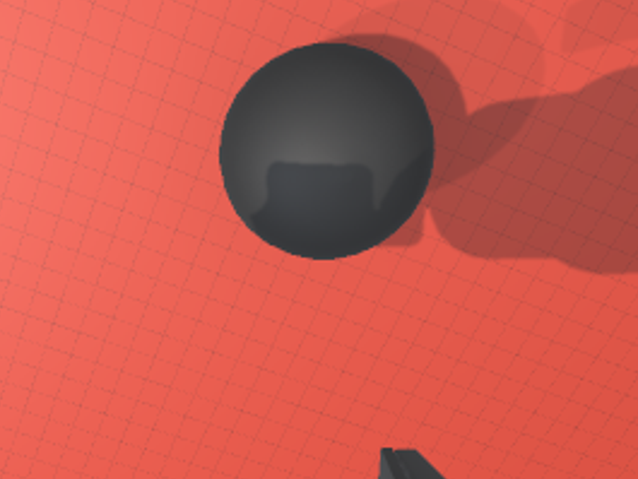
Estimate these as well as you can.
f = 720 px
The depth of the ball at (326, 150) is 201 mm.
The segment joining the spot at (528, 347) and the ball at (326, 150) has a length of 152 mm.
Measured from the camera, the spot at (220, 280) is 276 mm away.
